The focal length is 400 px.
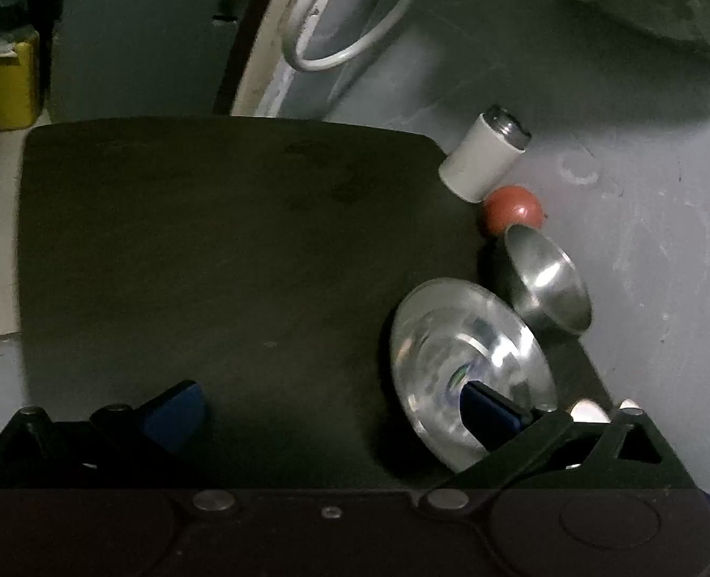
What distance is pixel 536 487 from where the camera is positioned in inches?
2.46

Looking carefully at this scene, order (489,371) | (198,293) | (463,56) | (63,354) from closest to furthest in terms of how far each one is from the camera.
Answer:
(63,354) → (198,293) → (489,371) → (463,56)

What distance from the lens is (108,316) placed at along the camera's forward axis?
0.626 feet

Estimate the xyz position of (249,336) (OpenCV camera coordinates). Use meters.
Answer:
(-0.062, 0.028, 0.229)

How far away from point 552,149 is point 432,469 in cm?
36.9

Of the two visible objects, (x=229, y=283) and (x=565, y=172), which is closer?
(x=229, y=283)

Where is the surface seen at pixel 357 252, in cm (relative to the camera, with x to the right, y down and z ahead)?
(0.2, -2.8, 31.4)

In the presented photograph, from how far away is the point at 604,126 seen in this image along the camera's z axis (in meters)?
0.344

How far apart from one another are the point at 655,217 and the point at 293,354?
1.243 ft

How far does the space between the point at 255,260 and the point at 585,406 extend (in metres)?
0.287

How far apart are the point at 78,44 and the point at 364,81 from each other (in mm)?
658

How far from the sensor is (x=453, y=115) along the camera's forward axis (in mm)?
495

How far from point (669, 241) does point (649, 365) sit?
0.136 m

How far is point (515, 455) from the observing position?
0.251 feet

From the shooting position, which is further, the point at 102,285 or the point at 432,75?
the point at 432,75

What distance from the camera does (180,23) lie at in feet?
2.331

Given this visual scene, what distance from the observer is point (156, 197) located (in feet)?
0.820

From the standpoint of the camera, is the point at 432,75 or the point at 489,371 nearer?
the point at 489,371

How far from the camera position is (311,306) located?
0.863 feet

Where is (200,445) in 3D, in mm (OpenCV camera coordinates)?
(-77, 80, 179)

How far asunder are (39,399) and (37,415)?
0.107m

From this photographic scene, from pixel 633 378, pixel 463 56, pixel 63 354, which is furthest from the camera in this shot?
pixel 463 56

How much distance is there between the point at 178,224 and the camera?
0.812 feet
